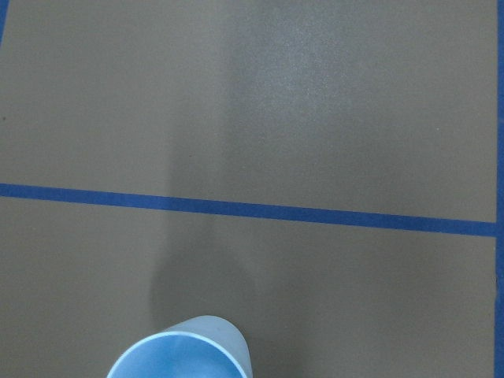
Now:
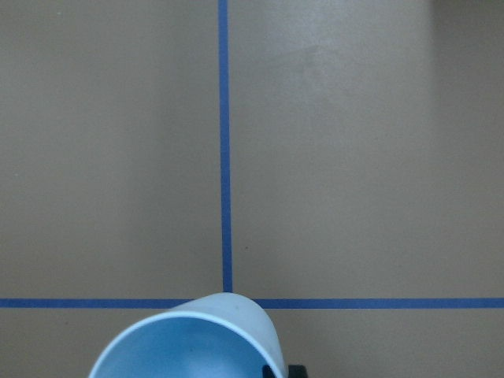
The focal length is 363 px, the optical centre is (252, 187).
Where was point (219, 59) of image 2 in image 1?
out of view
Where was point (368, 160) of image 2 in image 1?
[169, 20]
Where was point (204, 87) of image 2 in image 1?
out of view
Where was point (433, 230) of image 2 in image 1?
[238, 113]
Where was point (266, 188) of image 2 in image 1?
[41, 46]
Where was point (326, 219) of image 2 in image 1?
[107, 89]
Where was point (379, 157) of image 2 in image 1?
[183, 18]
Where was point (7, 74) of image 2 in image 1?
out of view
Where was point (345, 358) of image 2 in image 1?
[102, 273]
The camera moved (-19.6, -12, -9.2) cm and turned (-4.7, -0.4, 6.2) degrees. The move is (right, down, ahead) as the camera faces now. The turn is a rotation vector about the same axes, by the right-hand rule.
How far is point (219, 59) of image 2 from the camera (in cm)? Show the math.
In image 1: out of view, so can't triangulate
Depth ≈ 38.5 cm
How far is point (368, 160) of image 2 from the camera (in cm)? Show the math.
In image 1: (169, 20)
Lens distortion: small
Corrected for the turn = (169, 20) rotated by (4.7, 0.4, -6.2) degrees = (148, -7)
Parallax in x = 148 - 368 = -220 px
Pixels from centre = 148 - 252 = -104 px
Depth = (focal length × move right - pixels from centre × move ahead) / parallax = (363 × (-19.6) - (-104) × (-9.2)) / (-220) = (-7114.8 - 956.8) / (-220) = -8071.6 / (-220) = 36.7 cm
